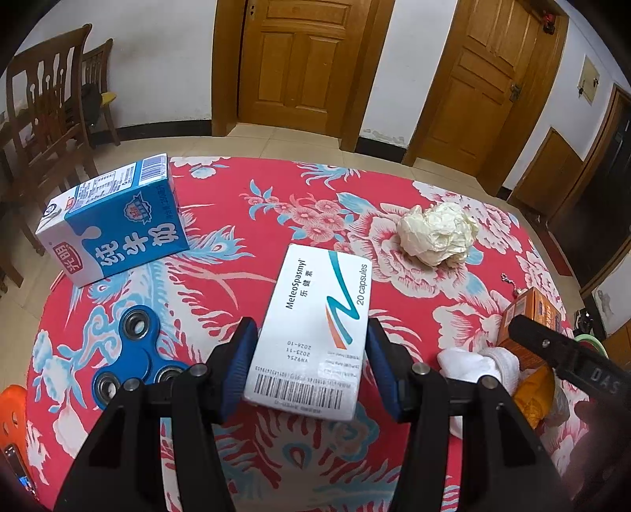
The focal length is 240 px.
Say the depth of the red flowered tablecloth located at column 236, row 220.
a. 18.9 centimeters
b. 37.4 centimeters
a. 18.9 centimeters
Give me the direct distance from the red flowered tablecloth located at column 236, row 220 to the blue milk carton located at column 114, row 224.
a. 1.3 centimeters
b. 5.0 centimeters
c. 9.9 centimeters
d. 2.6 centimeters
c. 9.9 centimeters
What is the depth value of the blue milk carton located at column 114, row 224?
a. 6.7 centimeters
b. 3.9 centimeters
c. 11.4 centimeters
c. 11.4 centimeters
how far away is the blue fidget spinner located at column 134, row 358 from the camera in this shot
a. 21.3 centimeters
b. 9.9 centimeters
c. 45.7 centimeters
b. 9.9 centimeters
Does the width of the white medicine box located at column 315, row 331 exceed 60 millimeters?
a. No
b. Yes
a. No
